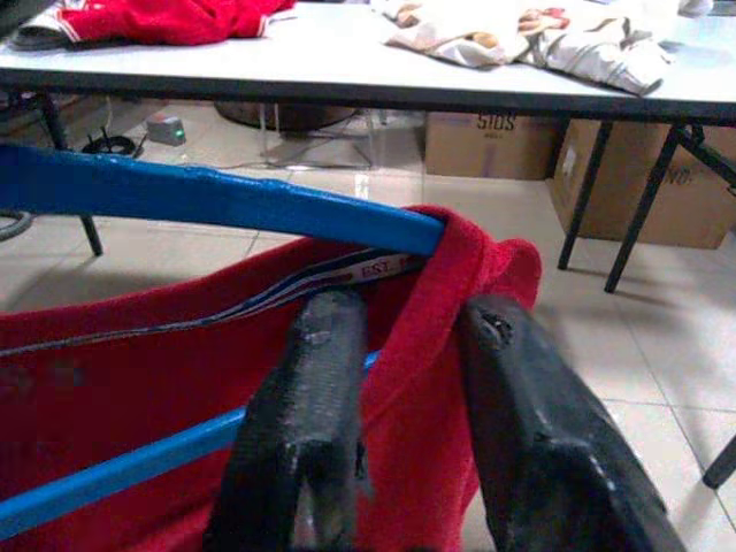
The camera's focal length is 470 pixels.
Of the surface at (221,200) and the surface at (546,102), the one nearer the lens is the surface at (221,200).
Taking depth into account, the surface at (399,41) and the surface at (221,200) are 23.8 inches apart.
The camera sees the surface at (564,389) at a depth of 2.5 inches.
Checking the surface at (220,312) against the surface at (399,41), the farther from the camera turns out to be the surface at (399,41).
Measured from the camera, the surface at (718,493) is 35.5 inches away.
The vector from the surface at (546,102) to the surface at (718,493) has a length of 34.5 inches.
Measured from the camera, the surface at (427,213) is 3.8 inches away.
